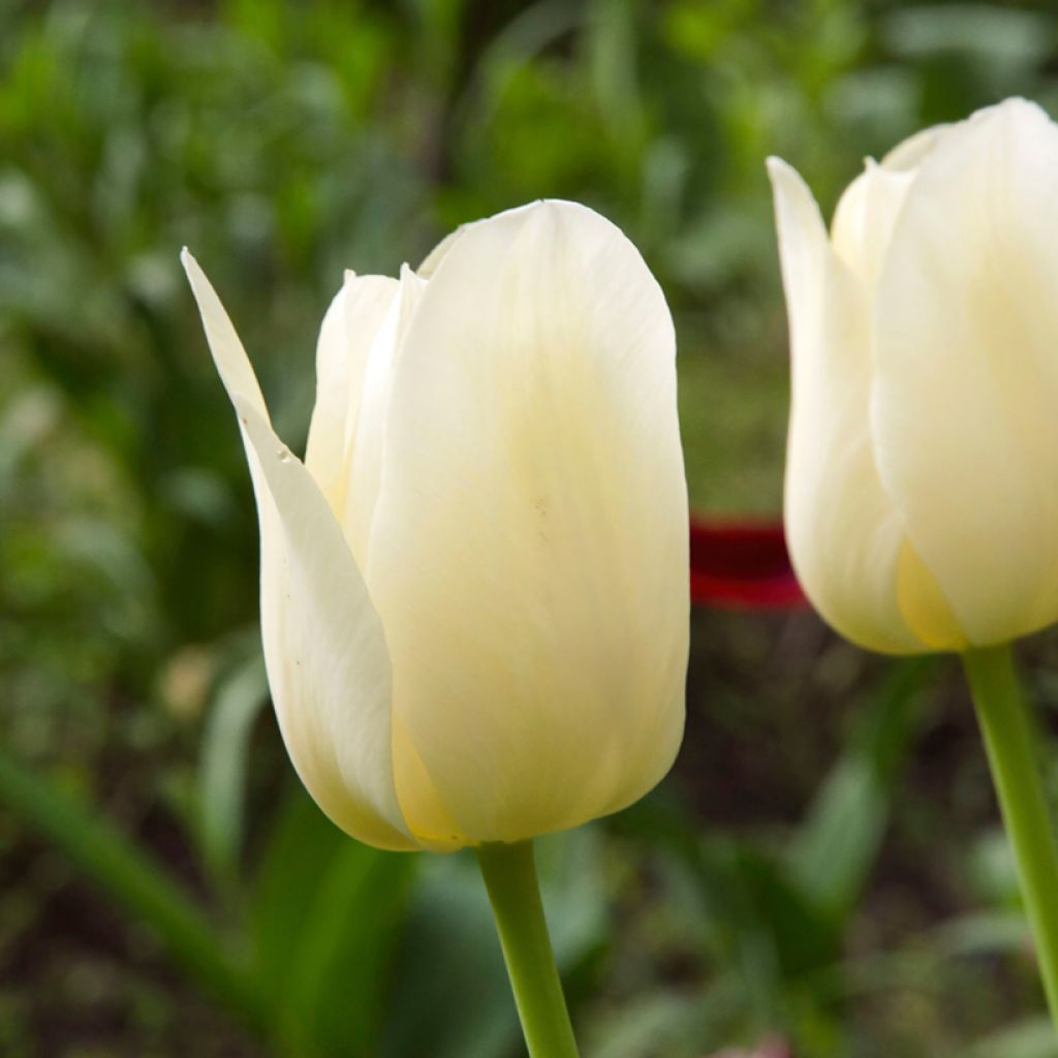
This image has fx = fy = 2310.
- which farther the point at (373, 724) vs the tulip leaf at (857, 796): The tulip leaf at (857, 796)
- measured distance the tulip leaf at (857, 796) to the tulip bud at (475, 539): 12.3 inches
- depth to the tulip bud at (475, 539): 8.3 inches
- direct distance the point at (541, 253)–the point at (600, 789): 2.0 inches
- Euclidean distance the point at (298, 646) to the point at (373, 724): 0.5 inches
- the point at (541, 253) depth estimate: 8.2 inches
- the point at (298, 646) camera distance: 8.5 inches
